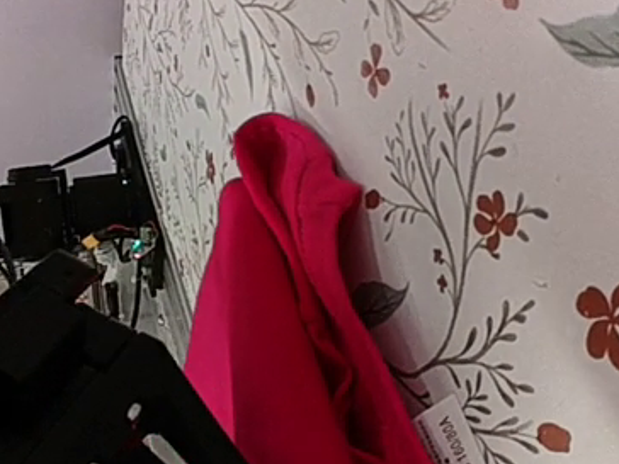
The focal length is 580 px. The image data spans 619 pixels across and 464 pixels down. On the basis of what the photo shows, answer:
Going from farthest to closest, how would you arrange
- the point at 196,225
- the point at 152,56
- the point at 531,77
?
the point at 152,56, the point at 196,225, the point at 531,77

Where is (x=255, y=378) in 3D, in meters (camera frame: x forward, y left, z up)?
(0.159, 0.015, -0.041)

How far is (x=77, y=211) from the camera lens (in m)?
0.500

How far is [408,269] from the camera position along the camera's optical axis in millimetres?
150

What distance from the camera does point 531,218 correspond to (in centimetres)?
10.9

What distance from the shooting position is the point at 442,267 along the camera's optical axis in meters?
0.136

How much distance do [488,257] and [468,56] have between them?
4.3 cm

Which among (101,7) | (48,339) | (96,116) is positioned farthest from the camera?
(96,116)

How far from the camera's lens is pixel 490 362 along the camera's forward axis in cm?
12.3

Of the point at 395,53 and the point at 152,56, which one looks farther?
the point at 152,56

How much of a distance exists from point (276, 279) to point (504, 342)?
0.082 meters

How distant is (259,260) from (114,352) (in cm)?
5.9

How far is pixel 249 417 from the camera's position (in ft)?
0.505

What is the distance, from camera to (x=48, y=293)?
0.434 ft

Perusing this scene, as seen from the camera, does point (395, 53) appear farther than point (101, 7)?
No

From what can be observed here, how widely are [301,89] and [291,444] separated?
0.117 meters

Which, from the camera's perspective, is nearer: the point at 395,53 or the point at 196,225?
the point at 395,53

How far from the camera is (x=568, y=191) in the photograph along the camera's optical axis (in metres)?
0.099

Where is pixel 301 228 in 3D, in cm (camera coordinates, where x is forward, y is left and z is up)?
(17.8, 0.2, 0.1)

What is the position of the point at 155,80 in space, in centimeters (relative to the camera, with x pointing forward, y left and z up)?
(43.6, 11.9, 12.1)

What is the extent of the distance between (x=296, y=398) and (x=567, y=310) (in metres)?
0.081

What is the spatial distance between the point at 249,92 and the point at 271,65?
28 millimetres

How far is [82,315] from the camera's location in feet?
0.443
